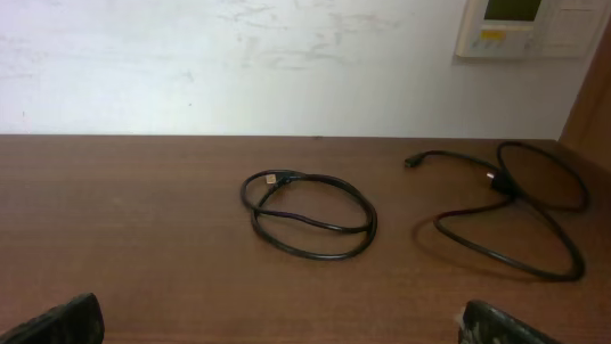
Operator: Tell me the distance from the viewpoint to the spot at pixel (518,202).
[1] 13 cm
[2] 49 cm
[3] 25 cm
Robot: [2]
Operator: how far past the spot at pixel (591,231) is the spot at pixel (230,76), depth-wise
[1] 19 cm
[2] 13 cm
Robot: [2]
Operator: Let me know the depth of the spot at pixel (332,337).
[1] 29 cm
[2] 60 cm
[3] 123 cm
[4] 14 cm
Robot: [1]
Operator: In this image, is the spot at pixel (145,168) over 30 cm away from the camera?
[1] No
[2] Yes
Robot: [2]
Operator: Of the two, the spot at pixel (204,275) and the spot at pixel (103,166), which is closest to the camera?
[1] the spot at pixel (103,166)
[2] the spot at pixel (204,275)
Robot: [2]
